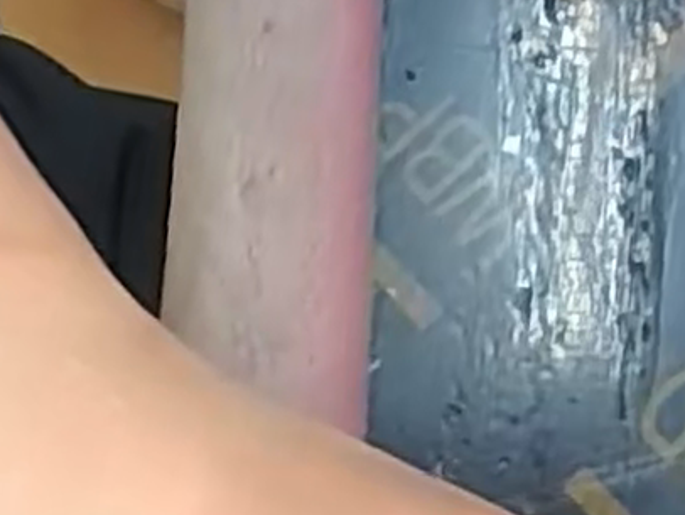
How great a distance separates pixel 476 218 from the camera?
0.659 feet

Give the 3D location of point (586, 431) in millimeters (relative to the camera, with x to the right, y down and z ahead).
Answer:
(39, 28, 192)

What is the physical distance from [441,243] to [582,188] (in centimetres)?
2.6

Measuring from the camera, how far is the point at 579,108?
0.202 meters

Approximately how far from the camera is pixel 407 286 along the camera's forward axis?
20.1 cm

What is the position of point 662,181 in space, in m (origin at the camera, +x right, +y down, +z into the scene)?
(0.053, -0.013, 0.198)

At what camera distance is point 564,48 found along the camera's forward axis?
8.05 inches

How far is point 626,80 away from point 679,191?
0.069 feet

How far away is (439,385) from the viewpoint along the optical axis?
197 mm

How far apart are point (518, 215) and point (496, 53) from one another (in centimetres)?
2.9

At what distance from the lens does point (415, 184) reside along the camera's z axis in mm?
204

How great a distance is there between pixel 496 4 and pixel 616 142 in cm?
3.2

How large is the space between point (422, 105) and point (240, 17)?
0.034 meters

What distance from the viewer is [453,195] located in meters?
0.202

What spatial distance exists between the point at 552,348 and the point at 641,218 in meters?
0.026

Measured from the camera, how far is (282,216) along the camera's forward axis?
19.6cm

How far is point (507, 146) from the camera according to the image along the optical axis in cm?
20.2

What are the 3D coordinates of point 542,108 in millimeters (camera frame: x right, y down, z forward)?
(34, -25, 203)
